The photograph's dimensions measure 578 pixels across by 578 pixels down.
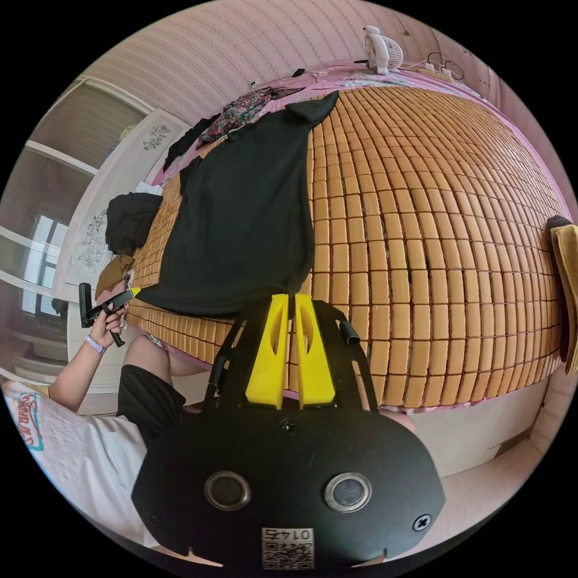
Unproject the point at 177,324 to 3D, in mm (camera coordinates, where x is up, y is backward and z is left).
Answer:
(-69, -325, 250)

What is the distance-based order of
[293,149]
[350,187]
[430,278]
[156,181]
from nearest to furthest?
[430,278]
[350,187]
[293,149]
[156,181]

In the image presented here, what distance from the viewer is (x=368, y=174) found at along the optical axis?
0.659ft

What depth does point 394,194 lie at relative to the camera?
180 mm

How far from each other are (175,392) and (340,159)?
0.69 m

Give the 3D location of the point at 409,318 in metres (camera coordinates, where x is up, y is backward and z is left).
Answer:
(-0.026, -0.154, -0.129)

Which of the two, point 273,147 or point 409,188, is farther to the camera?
point 273,147

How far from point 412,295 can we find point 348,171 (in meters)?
0.21

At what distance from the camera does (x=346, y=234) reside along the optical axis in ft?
0.66

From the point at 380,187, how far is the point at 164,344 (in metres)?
0.59

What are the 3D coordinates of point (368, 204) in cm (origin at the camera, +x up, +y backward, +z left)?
(12.1, -19.5, -10.6)

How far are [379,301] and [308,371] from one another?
141 mm

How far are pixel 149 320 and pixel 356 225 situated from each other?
0.59m

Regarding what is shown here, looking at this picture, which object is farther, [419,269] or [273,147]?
[273,147]

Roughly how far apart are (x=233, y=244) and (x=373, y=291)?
0.752 ft

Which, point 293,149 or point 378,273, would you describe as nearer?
point 378,273

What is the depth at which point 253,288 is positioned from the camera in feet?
0.78

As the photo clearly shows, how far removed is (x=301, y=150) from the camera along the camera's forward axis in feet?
0.86

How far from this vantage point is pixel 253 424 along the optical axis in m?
0.04

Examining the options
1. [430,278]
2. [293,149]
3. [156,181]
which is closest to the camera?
[430,278]

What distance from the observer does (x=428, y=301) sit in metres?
0.15

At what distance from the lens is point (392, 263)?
171mm

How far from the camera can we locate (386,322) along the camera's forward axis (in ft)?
0.54
